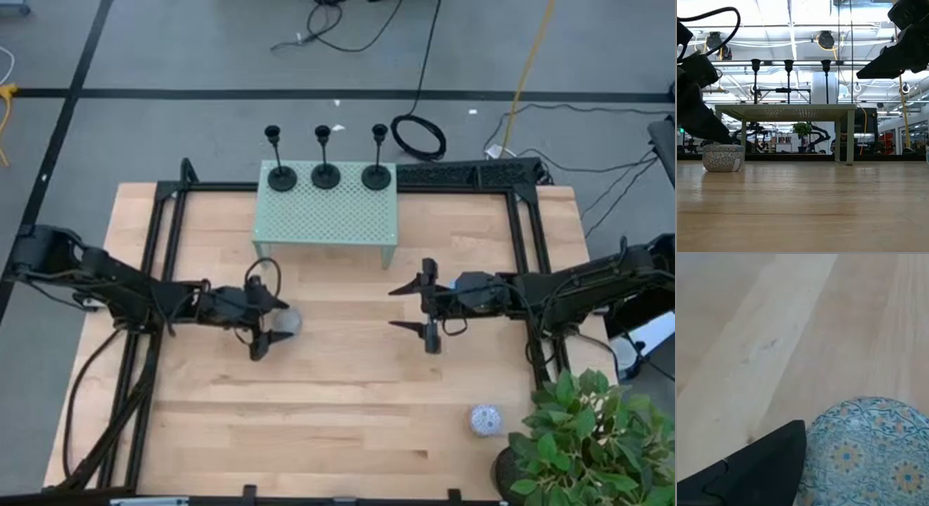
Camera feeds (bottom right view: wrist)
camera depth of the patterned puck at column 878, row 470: 11 centimeters
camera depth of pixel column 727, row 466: 8 centimeters
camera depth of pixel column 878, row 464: 11 centimeters
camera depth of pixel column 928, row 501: 10 centimeters
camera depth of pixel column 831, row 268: 24 centimeters
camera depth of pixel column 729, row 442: 16 centimeters
